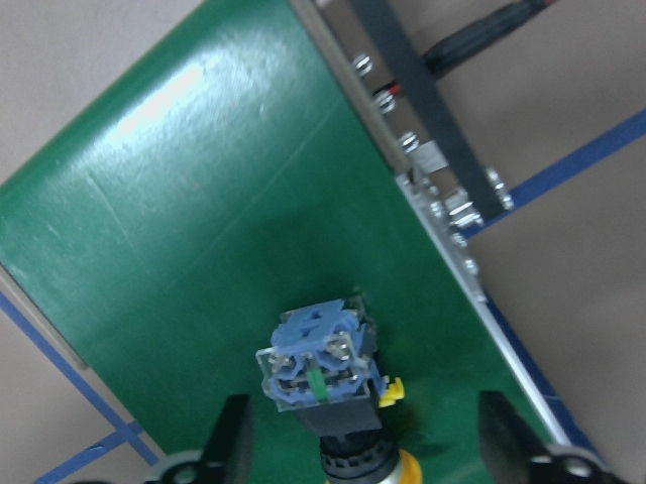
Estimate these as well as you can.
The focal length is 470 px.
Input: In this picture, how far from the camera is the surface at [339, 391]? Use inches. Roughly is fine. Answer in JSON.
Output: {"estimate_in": 7}
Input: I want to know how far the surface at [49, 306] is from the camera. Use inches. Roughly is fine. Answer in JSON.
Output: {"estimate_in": 8}
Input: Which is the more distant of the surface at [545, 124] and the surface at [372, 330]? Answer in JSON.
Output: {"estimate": "surface at [545, 124]"}
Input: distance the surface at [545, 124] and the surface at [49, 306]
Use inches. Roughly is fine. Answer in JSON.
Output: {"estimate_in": 9}
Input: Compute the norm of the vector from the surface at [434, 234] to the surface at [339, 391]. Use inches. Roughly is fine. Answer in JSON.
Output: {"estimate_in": 3}
